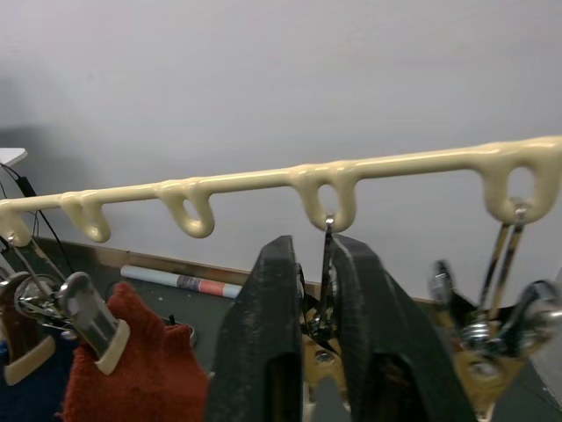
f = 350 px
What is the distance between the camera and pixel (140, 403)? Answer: Roughly 14.5 cm.
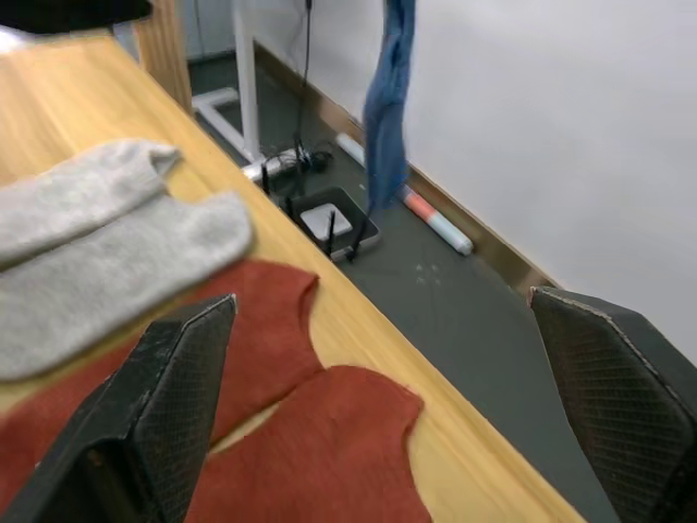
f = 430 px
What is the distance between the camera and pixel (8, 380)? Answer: Roughly 21.4 cm.
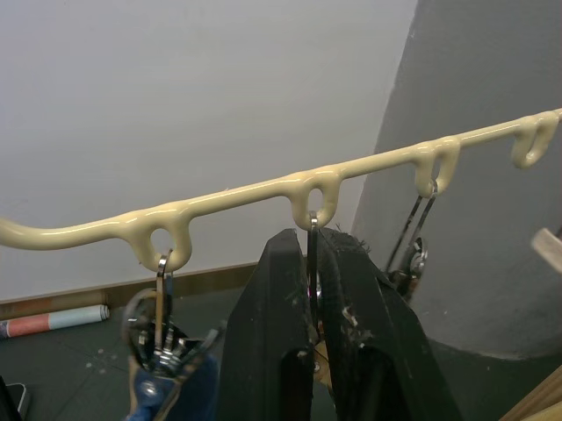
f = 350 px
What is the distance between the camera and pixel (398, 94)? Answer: Roughly 84.3 cm.
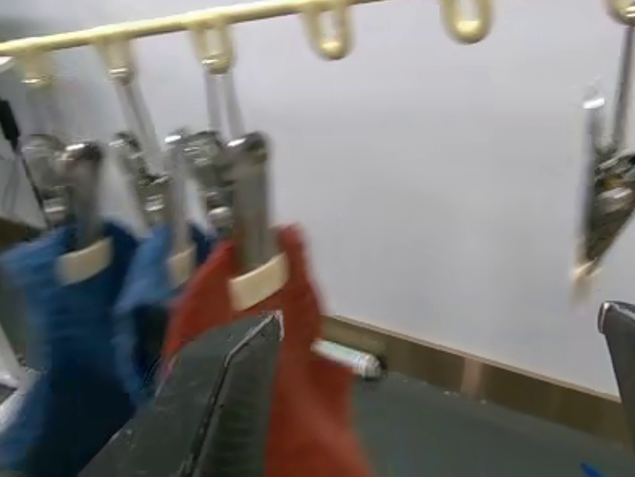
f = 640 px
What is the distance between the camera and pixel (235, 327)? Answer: Roughly 9.2 cm.
